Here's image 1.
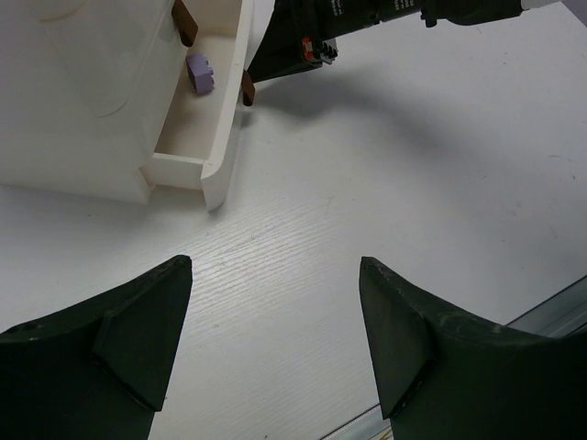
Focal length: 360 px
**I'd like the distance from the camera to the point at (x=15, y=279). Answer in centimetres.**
34.7

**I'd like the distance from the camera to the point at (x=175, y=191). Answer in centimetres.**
39.6

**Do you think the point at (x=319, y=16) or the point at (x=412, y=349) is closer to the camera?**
point at (x=412, y=349)

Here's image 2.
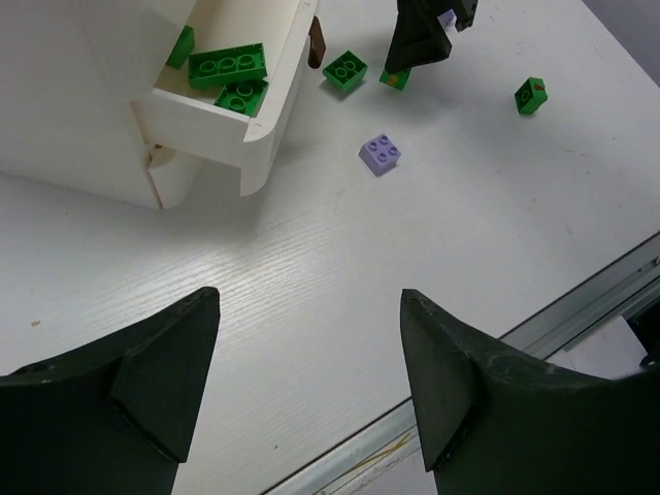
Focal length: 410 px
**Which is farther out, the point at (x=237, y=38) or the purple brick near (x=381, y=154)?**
purple brick near (x=381, y=154)

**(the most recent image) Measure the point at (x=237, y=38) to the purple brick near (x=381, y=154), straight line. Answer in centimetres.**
18.0

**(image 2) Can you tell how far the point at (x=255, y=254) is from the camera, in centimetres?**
39.1

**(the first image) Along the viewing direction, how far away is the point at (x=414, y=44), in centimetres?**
52.3

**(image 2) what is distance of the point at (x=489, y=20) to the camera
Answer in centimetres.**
57.8

